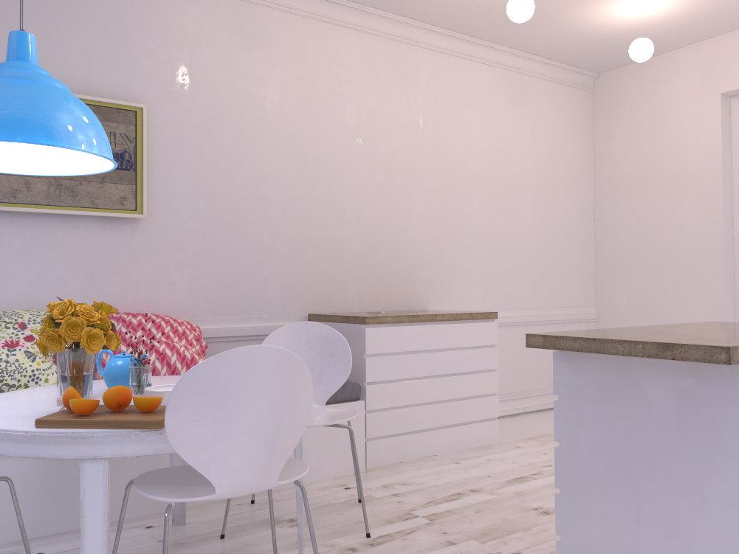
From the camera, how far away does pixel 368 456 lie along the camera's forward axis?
11.9ft

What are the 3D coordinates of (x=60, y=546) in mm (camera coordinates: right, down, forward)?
(-1201, 1052, 2554)

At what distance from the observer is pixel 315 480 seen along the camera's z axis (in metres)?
3.39

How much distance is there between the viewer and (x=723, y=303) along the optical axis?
499 cm

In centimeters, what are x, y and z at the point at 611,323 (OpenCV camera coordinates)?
(214, 41, 579)

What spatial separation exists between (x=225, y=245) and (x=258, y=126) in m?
0.78

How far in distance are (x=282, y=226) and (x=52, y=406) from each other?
2235mm

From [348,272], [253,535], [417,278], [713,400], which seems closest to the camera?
[713,400]

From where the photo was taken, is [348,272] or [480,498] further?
[348,272]

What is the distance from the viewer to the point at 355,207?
4.47m

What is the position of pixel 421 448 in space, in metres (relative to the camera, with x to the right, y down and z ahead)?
(0.31, 1.01, 3.86)

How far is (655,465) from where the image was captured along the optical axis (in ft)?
6.21

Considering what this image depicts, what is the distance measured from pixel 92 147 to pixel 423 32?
3.37 metres

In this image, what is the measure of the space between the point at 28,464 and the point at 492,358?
2.68 meters

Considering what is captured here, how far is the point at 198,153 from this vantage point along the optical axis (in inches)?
152

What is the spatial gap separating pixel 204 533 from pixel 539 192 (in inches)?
156

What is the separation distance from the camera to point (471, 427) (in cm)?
408

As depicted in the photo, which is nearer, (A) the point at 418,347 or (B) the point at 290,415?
(B) the point at 290,415

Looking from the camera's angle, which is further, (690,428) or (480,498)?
(480,498)

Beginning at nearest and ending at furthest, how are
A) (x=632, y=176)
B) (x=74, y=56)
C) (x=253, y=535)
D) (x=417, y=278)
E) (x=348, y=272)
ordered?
(x=253, y=535) < (x=74, y=56) < (x=348, y=272) < (x=417, y=278) < (x=632, y=176)

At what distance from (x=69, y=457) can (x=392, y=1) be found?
3667 mm

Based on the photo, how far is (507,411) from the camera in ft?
16.9

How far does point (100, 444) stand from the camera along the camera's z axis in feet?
5.65
